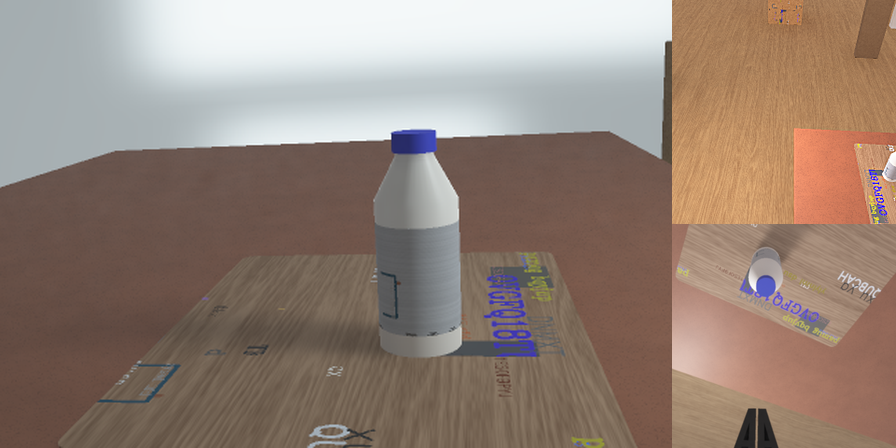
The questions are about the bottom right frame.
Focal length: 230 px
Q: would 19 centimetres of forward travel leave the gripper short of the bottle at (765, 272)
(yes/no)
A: yes
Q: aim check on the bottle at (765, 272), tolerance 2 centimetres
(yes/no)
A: yes
